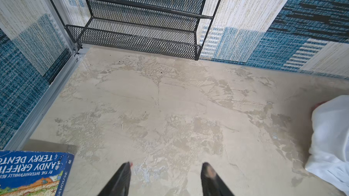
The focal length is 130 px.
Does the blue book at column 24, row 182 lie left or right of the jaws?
left
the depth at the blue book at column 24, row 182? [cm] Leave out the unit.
21.3
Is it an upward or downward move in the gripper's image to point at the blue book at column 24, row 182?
down
